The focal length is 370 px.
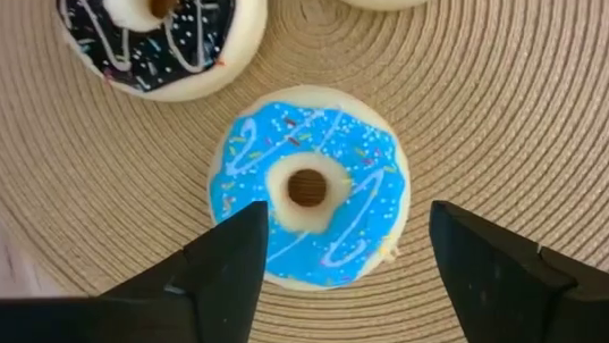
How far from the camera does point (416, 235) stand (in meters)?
0.164

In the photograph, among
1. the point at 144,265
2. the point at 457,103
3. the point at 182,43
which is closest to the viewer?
the point at 182,43

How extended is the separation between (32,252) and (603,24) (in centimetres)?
28.0

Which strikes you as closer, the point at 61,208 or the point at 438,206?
the point at 438,206

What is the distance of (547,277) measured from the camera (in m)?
0.064

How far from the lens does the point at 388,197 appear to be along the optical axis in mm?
133

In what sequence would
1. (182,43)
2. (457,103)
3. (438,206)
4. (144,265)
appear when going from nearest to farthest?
(438,206), (182,43), (457,103), (144,265)

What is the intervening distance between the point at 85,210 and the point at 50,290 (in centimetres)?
4.6

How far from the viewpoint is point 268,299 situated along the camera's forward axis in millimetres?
175

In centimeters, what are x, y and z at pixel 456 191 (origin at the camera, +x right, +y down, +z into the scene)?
(6.7, 0.9, 15.9)

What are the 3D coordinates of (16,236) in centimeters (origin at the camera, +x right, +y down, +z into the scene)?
(-14.1, 3.2, 18.8)

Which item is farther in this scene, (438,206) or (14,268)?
(14,268)

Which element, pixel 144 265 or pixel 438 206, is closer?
pixel 438 206

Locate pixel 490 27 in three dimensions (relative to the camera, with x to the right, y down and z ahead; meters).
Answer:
(0.079, -0.061, 0.149)

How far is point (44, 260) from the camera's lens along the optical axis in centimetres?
18.7

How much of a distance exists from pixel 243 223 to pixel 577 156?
0.146 metres

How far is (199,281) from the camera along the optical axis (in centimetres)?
6.4

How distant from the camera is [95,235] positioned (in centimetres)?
18.2

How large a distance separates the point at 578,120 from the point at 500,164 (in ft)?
0.121

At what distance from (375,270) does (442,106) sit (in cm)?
7.9

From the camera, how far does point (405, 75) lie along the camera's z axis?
0.156 metres

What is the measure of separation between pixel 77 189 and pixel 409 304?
0.164 meters

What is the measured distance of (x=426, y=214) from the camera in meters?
0.162
